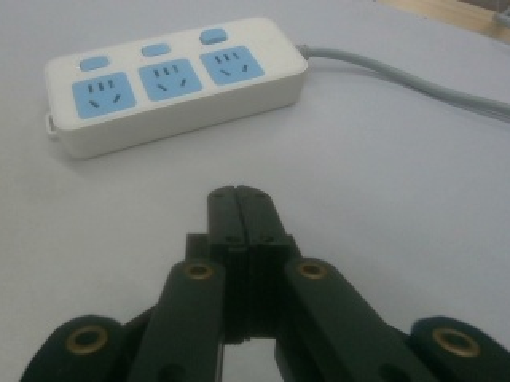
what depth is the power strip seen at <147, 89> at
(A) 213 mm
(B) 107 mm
A

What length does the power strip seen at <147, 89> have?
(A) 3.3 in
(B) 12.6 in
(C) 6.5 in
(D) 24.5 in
C

